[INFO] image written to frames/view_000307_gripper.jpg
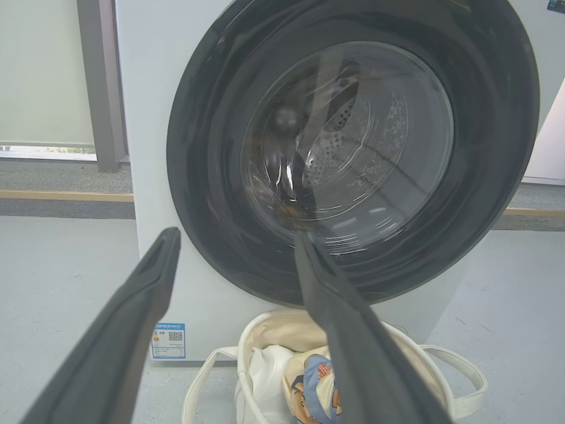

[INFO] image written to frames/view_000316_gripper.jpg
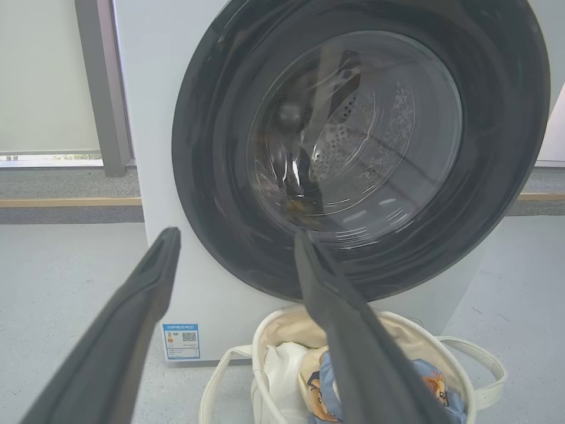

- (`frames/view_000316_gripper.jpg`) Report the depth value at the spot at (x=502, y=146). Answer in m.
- 0.410 m
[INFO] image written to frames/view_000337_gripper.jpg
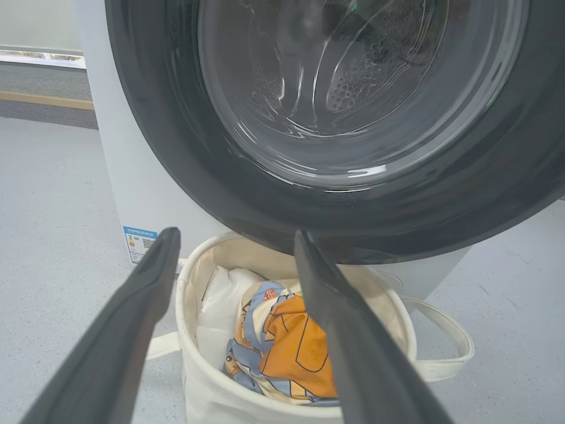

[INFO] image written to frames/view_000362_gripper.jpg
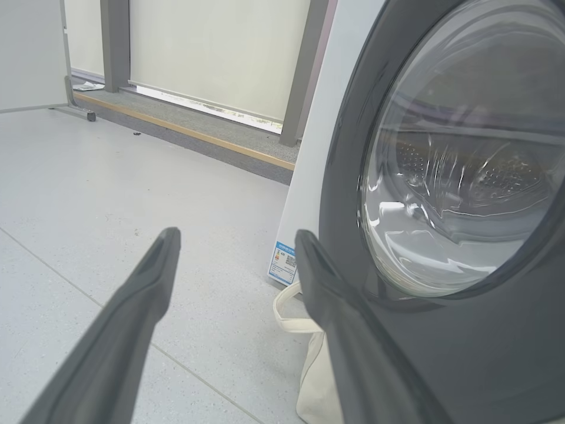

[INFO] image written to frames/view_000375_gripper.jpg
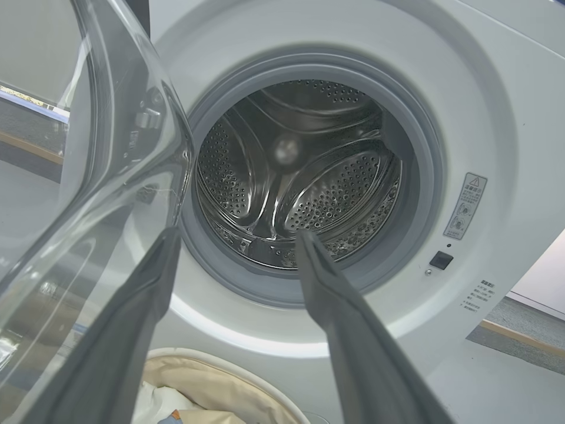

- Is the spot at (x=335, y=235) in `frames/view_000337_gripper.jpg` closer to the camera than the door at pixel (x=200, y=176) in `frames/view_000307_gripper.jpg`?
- no
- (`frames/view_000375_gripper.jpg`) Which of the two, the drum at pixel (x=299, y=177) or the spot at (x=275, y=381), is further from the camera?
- the drum at pixel (x=299, y=177)
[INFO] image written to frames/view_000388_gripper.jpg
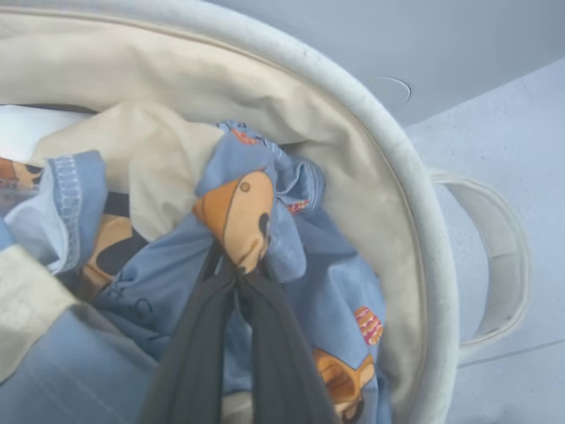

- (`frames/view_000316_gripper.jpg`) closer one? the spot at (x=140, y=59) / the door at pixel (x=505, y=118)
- the spot at (x=140, y=59)
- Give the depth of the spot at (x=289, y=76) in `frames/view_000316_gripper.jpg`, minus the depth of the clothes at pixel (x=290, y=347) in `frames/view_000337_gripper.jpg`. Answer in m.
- 0.050 m
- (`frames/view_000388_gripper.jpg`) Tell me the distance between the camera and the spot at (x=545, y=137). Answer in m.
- 0.573 m
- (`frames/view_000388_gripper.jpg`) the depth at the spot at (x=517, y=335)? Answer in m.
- 0.498 m
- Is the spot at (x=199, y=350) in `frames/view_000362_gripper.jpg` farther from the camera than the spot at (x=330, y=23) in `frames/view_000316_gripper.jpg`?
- yes
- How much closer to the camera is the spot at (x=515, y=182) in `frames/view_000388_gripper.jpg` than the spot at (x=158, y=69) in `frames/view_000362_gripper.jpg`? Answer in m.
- 1.137 m
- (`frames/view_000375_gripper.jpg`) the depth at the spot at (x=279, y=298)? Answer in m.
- 0.428 m
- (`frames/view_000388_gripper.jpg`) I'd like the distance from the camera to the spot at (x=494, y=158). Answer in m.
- 0.511 m
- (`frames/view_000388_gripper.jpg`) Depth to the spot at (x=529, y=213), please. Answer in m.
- 0.540 m
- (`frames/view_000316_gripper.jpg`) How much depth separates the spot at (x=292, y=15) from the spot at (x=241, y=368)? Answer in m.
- 0.308 m
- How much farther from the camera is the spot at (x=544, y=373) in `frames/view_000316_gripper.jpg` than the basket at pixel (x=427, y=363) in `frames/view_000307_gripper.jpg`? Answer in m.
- 0.233 m
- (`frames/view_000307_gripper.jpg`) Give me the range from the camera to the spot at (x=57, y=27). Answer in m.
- 0.898 m
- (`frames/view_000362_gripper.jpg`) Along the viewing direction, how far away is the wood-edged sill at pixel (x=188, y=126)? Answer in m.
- 1.452 m
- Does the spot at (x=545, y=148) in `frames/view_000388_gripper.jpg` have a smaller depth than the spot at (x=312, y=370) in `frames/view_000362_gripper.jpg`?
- no
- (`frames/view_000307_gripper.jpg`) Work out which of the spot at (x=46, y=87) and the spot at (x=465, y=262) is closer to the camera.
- the spot at (x=465, y=262)
